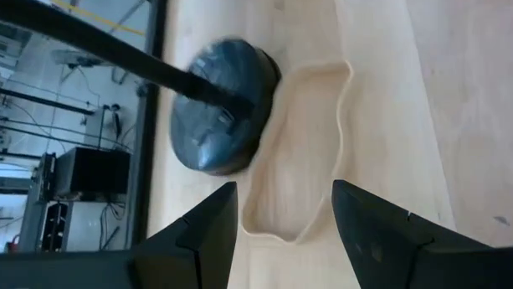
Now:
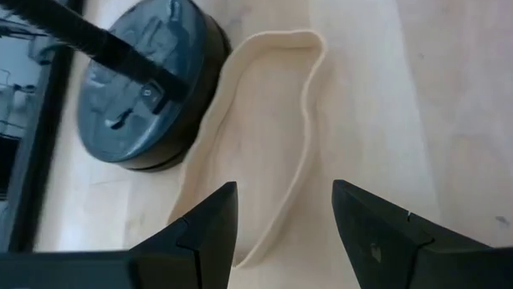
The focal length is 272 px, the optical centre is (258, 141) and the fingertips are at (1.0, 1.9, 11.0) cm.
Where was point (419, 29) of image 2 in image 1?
[433, 49]
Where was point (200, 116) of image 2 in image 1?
[260, 132]
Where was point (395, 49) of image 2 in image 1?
[411, 68]
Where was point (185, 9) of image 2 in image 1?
[244, 51]
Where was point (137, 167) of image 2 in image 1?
[216, 173]
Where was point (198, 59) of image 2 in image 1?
[257, 88]
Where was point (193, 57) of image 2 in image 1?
[253, 87]
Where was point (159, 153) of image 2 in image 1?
[231, 162]
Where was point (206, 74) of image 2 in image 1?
[263, 100]
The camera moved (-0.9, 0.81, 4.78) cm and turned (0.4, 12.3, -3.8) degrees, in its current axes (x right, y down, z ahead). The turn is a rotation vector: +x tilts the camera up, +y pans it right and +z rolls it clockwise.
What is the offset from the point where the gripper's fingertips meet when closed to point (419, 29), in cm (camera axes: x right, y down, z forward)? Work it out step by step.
Match in image 1: (433, 49)
Lens distortion: small
Corrected for the turn = (433, 49) rotated by (-0.4, -12.3, 3.8) degrees = (364, 69)
Shift in x = 364 - 419 = -55 px
Pixels from centre = 364 - 258 = 106 px
Depth = (focal length * move right - pixels from centre * move ahead) / shift = (272 * (-0.9) - 106 * 4.78) / (-55) = (-244.8 - 506.68) / (-55) = -751.48 / (-55) = 13.7 cm
Right of the camera = (x - centre x) * depth / focal length = (419 - 258) * 13.7 / 272 = 8.1 cm
Down from the camera = (y - centre y) * depth / focal length = (29 - 141) * 13.7 / 272 = -5.6 cm
Offset = (right, down, depth) - fingertips = (8.1, -5.6, 13.7) - (1.0, 1.9, 11.0) = (7.1, -7.5, 2.7) cm
Is that point where the fingertips would close? no
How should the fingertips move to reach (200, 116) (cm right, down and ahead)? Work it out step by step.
Match in image 1: (260, 132)
Lens distortion: small
Corrected for the turn = (260, 132) rotated by (-0.4, -12.3, 3.8) degrees = (201, 132)
Shift in y = 132 - 116 = 16 px
Pixels from centre = 132 - 141 = -9 px
Depth = (focal length * move down - pixels from centre * move ahead) / shift = (272 * 0.81 - (-9) * 4.78) / 16 = (220.32 - (-43.02)) / 16 = 263.34 / 16 = 16.5 cm
Right of the camera = (x - centre x) * depth / focal length = (200 - 258) * 16.5 / 272 = -3.5 cm
Down from the camera = (y - centre y) * depth / focal length = (116 - 141) * 16.5 / 272 = -1.5 cm
Offset = (right, down, depth) - fingertips = (-3.5, -1.5, 16.5) - (1.0, 1.9, 11.0) = (-4.5, -3.4, 5.5) cm
Is that point where the fingertips would close? no
